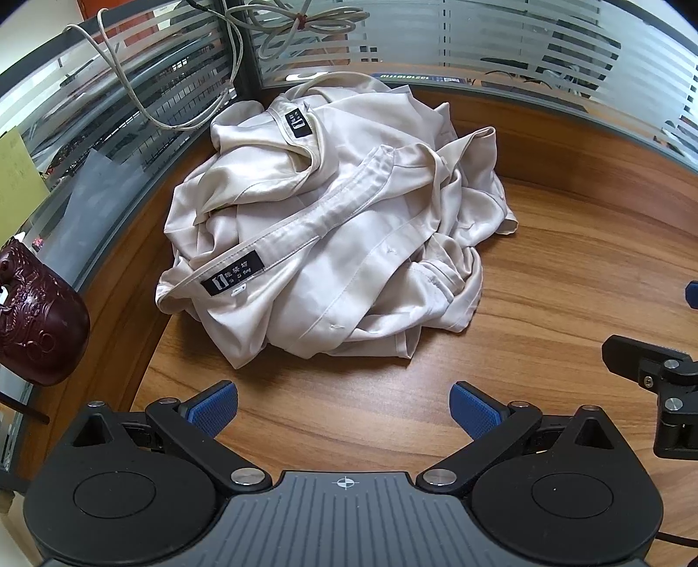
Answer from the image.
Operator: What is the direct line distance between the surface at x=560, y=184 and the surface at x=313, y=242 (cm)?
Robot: 39.1
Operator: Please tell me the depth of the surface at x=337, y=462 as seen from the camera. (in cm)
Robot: 22.2
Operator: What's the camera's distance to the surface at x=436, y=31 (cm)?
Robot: 30.4
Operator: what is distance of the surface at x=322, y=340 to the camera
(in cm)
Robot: 26.2
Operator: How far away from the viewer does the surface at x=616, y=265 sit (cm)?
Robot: 28.9
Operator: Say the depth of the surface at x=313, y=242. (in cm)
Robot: 27.3
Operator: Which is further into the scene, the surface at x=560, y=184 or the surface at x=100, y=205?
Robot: surface at x=560, y=184
